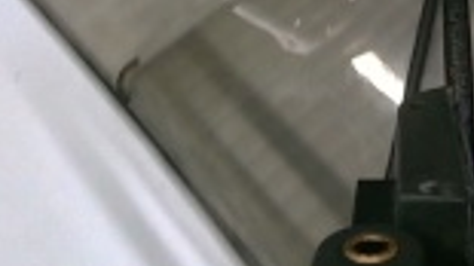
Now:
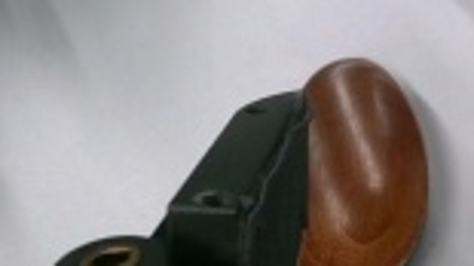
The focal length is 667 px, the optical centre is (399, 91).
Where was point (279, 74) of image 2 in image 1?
out of view
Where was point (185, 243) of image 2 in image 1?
on the gripper
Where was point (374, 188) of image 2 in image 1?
out of view
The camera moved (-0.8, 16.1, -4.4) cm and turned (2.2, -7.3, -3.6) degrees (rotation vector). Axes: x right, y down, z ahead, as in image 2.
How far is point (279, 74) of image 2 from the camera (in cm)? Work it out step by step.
Same point in image 1: out of view, so can't triangulate
Depth ≈ 21.2 cm
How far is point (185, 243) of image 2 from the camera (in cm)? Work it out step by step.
Same point in image 1: it moves with the camera, so can't triangulate
Depth ≈ 6.8 cm
